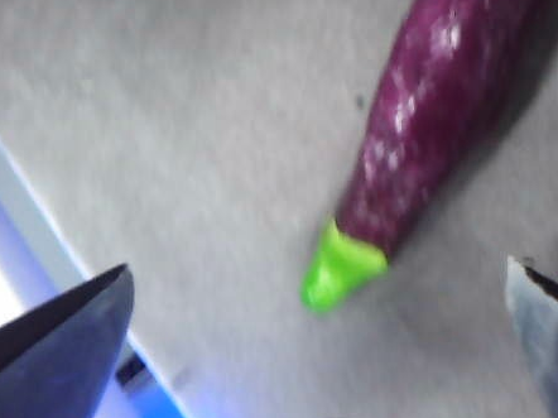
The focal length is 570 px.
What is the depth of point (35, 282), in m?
0.21
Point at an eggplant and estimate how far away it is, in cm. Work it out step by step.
Location: (468, 44)
Edges: (389, 56), (495, 104)
Size in the image = sqrt((495 - 389)**2 + (104 - 56)**2) = 116 px
Physical size ~ 3.1 cm
Depth = focal length * physical size / size in the image = 570 * 3.1 / 116 = 15.2 cm
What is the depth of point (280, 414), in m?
0.18
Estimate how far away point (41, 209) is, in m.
0.21
